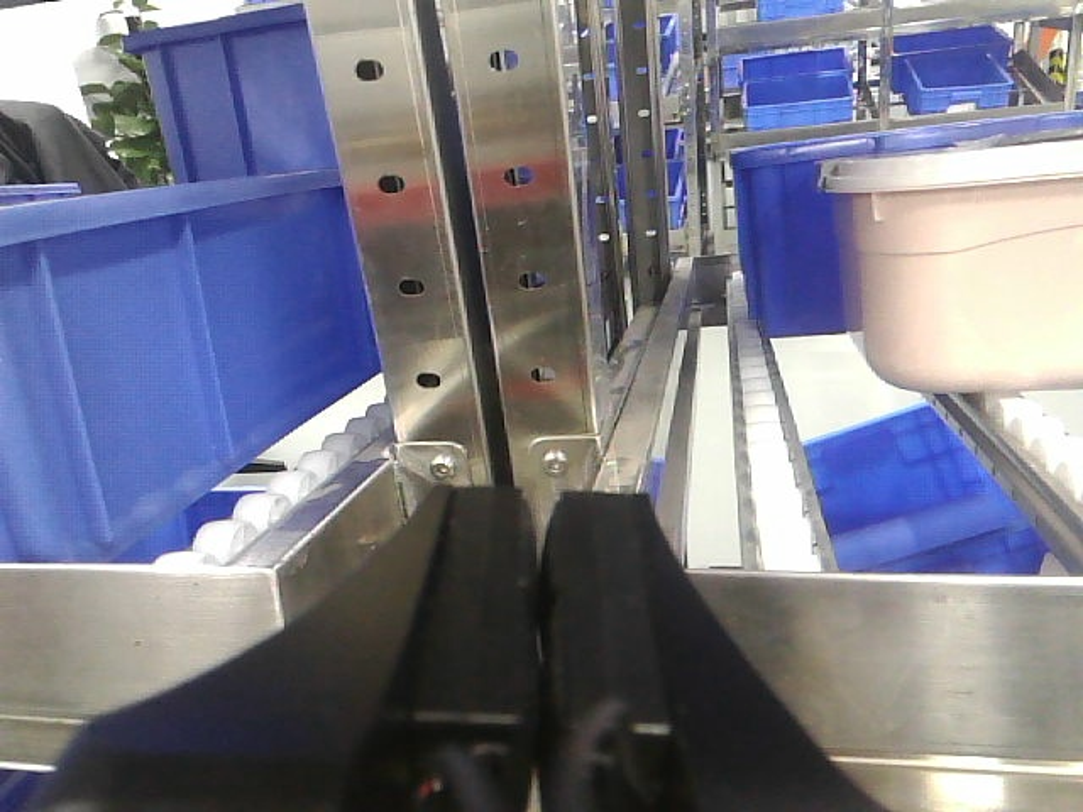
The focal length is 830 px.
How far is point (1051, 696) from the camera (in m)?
0.28
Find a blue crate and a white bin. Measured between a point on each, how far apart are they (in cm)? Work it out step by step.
Blue crate: pixel (181, 322), depth ~ 44.1 cm
White bin: pixel (960, 237), depth ~ 48.7 cm
Gap across the image ~ 43.7 cm
Depth gap = 48.7 - 44.1 = 4.6 cm
Total distance = sqrt(gap across the image**2 + depth gap**2) = sqrt(43.7**2 + 4.6**2) = 43.9 cm
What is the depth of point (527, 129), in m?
0.36
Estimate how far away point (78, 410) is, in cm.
36.7
